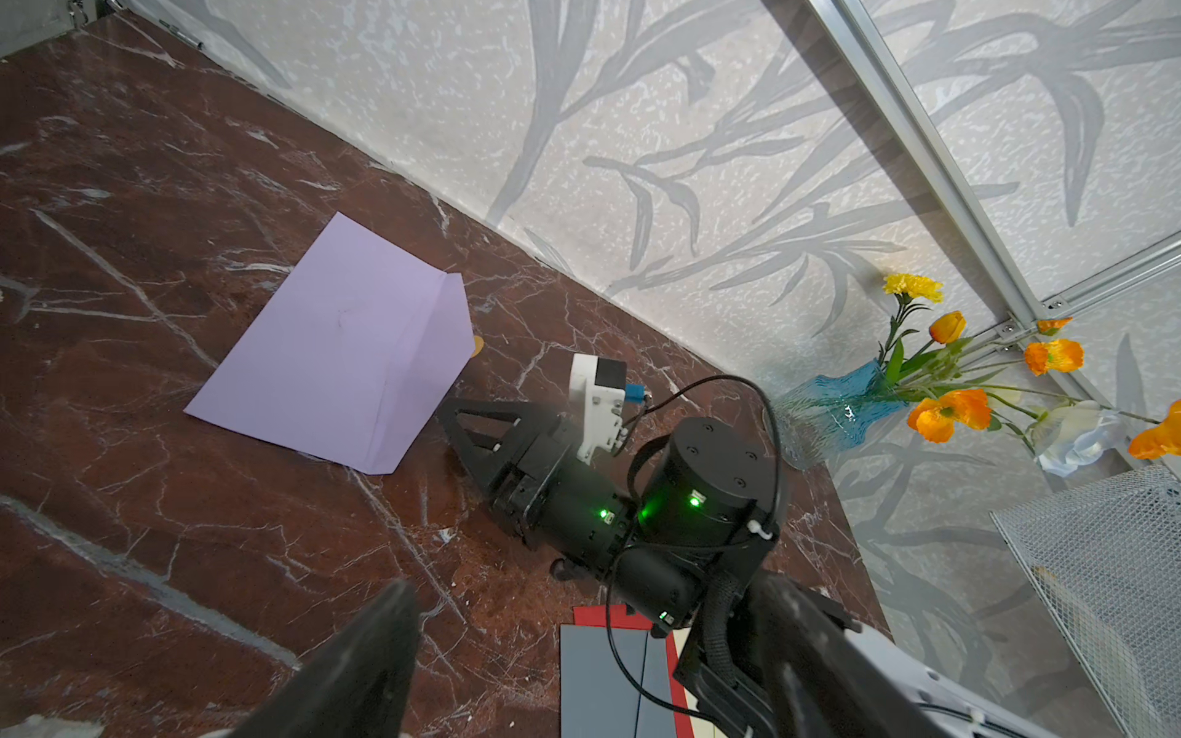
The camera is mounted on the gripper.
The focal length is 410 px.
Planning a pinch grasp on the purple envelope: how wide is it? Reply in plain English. The true width of the purple envelope is 14 cm.
